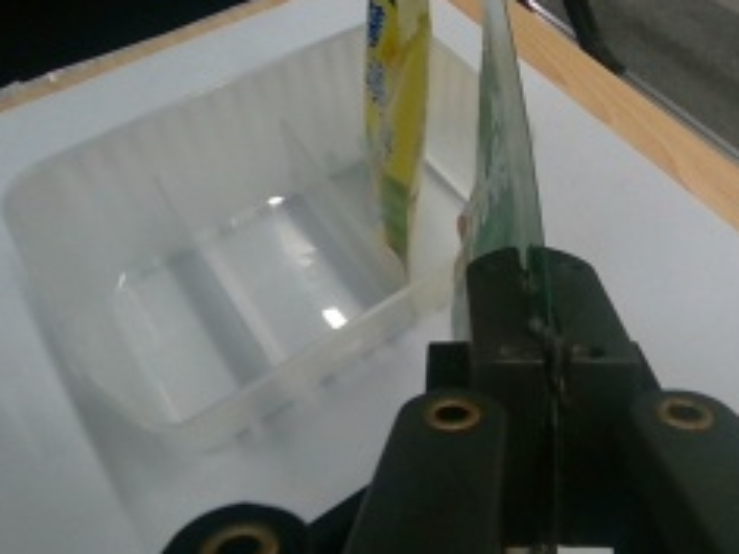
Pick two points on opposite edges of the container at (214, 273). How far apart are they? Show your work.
True span ~ 16.2 cm
Opposite edges: (210, 90), (333, 371)
Span in the image = sqrt((333 - 210)**2 + (371 - 90)**2) = 307 px
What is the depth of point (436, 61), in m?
0.39
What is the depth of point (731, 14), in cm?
162.1
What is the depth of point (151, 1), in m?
1.28
